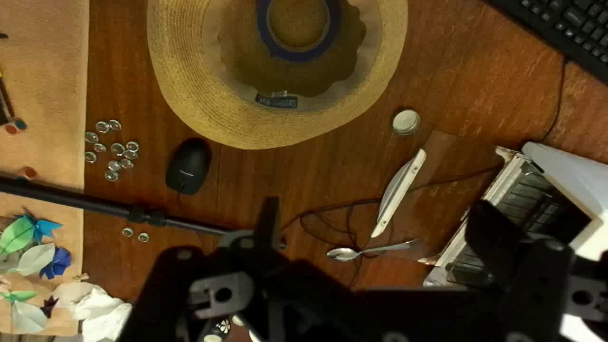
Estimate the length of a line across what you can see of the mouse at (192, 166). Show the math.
Physical span ≈ 5.9 cm
Opposite edges: (172, 157), (206, 173)
Apparent span = sqrt((206 - 172)^2 + (173 - 157)^2) = 38 px
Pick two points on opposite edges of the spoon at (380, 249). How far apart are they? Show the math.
Physical span ≈ 17.3 cm
Opposite edges: (327, 256), (411, 246)
Apparent span = sqrt((411 - 327)^2 + (256 - 246)^2) = 85 px
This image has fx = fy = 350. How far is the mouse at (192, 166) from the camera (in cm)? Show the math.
Depth = focal length * physical span / apparent span = 350 * 5.9 / 38 = 54.3 cm
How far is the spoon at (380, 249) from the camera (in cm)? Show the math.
Depth = focal length * physical span / apparent span = 350 * 17.3 / 85 = 71.2 cm
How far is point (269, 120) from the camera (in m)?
0.434
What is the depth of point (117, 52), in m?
0.488
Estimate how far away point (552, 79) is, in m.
0.535
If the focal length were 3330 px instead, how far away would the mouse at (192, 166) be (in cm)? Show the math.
Depth = focal length * physical span / apparent span = 3330 * 5.9 / 38 = 517.0 cm
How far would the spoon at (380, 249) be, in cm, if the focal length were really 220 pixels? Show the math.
Depth = focal length * physical span / apparent span = 220 * 17.3 / 85 = 44.8 cm
